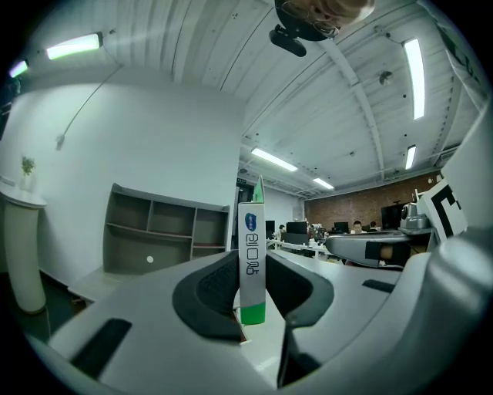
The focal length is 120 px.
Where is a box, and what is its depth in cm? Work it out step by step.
Location: (252, 261)
Edge pixels: (238, 251), (266, 251)
Apparent size = 266 − 238 = 28 px
True size ≈ 2.5 cm
Depth = focal length × true size ÷ apparent size = 120 × 2.5 ÷ 28 = 10.7 cm
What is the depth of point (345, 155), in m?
2.301
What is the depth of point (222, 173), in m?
1.058
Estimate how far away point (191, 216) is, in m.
0.856
